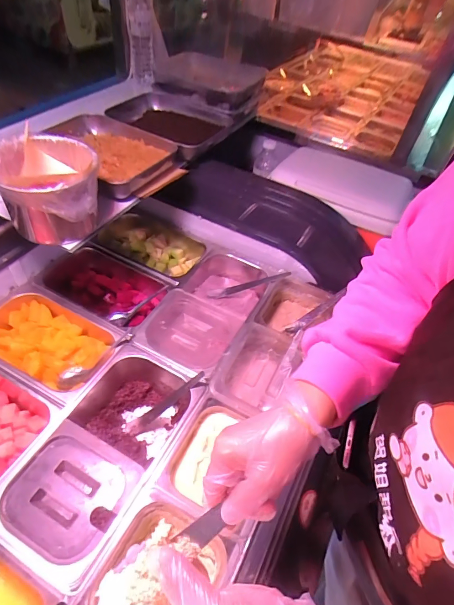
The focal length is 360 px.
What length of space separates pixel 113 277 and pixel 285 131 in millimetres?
650

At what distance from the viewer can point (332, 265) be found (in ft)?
2.766

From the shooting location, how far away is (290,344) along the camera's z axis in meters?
0.695

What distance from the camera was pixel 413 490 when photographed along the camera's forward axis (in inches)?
10.50

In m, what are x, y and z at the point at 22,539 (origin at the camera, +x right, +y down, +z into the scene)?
(-0.261, 0.302, 0.447)

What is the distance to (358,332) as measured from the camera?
0.344m

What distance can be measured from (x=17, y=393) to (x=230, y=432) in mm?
476

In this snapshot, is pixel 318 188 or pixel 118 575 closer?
pixel 118 575

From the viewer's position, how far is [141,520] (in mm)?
490

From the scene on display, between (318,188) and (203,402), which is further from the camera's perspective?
(318,188)

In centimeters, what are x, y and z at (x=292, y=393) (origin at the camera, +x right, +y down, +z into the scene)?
(6.1, 8.5, 33.4)

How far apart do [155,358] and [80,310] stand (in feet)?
0.592

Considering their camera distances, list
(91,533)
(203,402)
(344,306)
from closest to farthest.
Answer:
(344,306) → (91,533) → (203,402)

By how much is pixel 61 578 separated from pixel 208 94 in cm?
92.2

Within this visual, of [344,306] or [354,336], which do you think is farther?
[344,306]

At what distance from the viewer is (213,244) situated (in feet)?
2.955

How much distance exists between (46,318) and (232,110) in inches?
25.98

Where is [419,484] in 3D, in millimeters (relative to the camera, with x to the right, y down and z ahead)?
(140, 133, 262)

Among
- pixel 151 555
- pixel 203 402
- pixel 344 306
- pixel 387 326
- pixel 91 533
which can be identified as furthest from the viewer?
pixel 203 402

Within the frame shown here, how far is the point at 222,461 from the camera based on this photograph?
0.322 m

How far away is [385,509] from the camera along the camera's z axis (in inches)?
11.49

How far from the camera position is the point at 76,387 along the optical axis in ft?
2.075

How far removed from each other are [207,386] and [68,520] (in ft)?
0.905
